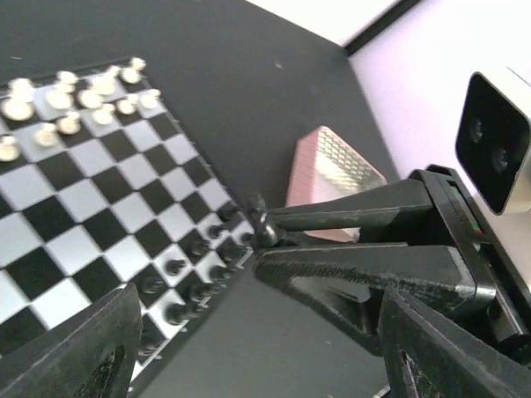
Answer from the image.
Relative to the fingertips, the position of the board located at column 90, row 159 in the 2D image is higher.
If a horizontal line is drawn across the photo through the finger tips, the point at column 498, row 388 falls below it.
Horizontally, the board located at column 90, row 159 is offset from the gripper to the left.
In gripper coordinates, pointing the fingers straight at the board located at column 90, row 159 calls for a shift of 6.4 inches left and 1.7 inches down.
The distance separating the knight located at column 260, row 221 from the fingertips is 2.1 inches.
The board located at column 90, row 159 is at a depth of 12.6 inches.
